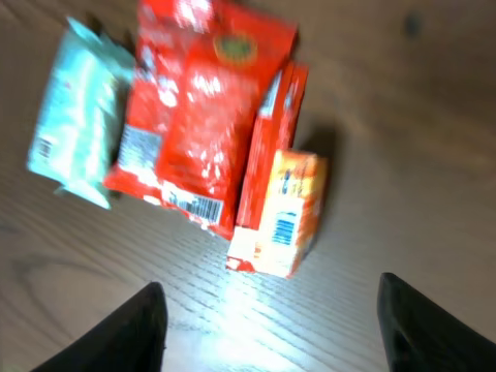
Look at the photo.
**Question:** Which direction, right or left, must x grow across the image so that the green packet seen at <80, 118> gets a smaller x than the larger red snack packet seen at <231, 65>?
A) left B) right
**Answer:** B

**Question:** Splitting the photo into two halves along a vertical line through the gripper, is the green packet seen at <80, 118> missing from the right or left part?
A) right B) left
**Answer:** A

